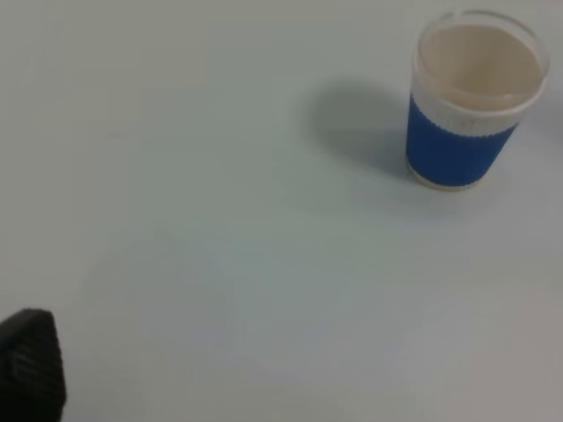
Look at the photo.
Which of these is closer to the viewer: the spot at [73, 158] or the spot at [61, 325]? Answer: The spot at [61, 325] is the nearer one.
Which of these is closer to the viewer: the spot at [126, 98] or the spot at [444, 63]? Answer: The spot at [444, 63] is the nearer one.
Which of these is closer to the viewer: the spot at [372, 114] or the spot at [246, 322]? Answer: The spot at [246, 322] is the nearer one.
Give me the depth of the spot at [438, 259]. Answer: Looks like 369 mm.
In three-dimensional space, how far apart are the spot at [372, 114] and the spot at [73, 158]? Answer: My estimate is 203 mm.
What's the distance between the spot at [61, 325] and the spot at [438, 259]? Answer: approx 214 mm
